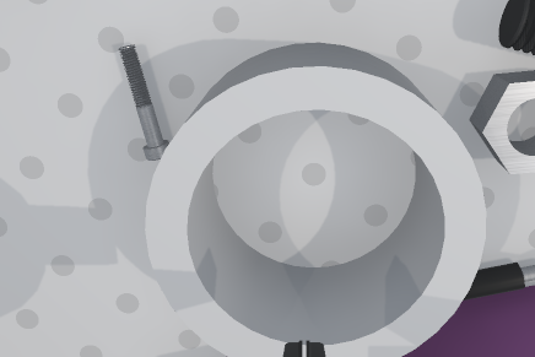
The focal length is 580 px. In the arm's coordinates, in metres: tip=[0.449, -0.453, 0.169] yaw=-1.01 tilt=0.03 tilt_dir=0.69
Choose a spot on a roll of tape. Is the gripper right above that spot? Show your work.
Roll of tape: pixel (334, 298)
Going straight down, the gripper lands at: (305, 213)
Offset right in the image ≈ 0.011 m
Offset up in the image ≈ -0.022 m
Image right, in the arm's axes = (cos(yaw), sin(yaw)) = (cos(-1.01), sin(-1.01)) = (0.532, -0.847)
Image up, in the arm's axes = (-sin(yaw), cos(yaw)) = (0.847, 0.532)
Move = offset right × image right + offset up × image up = 0.011 × (0.532, -0.847) + (-0.022) × (0.847, 0.532) = (-0.013, -0.021) m
New position = tip + move = (0.449, -0.453) + (-0.013, -0.021) = (0.436, -0.474) m
Length of the move = √((-0.013)² + (-0.021)²) = 0.025 m
Lined up (within 0.02 m)? 0.025 ≥ 0.02, so no
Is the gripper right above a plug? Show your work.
Plug: pixel (504, 279)
Going straight down, the gripper lands at: (305, 213)
Offset right in the image ≈ 0.076 m
Offset up in the image ≈ -0.023 m
Image right, in the arm's axes = (cos(yaw), sin(yaw)) = (cos(-1.01), sin(-1.01)) = (0.532, -0.847)
Image up, in the arm's axes = (-sin(yaw), cos(yaw)) = (0.847, 0.532)
Move = offset right × image right + offset up × image up = 0.076 × (0.532, -0.847) + (-0.023) × (0.847, 0.532) = (0.021, -0.077) m
New position = tip + move = (0.449, -0.453) + (0.021, -0.077) = (0.470, -0.530) m
Length of the move = √(0.021² + (-0.077)²) = 0.080 m
Lined up (within 0.02 m)? 0.080 ≥ 0.02, so no
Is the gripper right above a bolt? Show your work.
Bolt: pixel (144, 104)
Going straight down, the gripper lands at: (305, 213)
Offset right in the image ≈ -0.056 m
Offset up in the image ≈ 0.045 m
Image right, in the arm's axes = (cos(yaw), sin(yaw)) = (cos(-1.01), sin(-1.01)) = (0.532, -0.847)
Image up, in the arm's axes = (-sin(yaw), cos(yaw)) = (0.847, 0.532)
Move = offset right × image right + offset up × image up = -0.056 × (0.532, -0.847) + 0.045 × (0.847, 0.532) = (0.008, 0.071) m
New position = tip + move = (0.449, -0.453) + (0.008, 0.071) = (0.457, -0.382) m
Length of the move = √(0.008² + 0.071²) = 0.071 m
Lined up (within 0.02 m)? 0.071 ≥ 0.02, so no
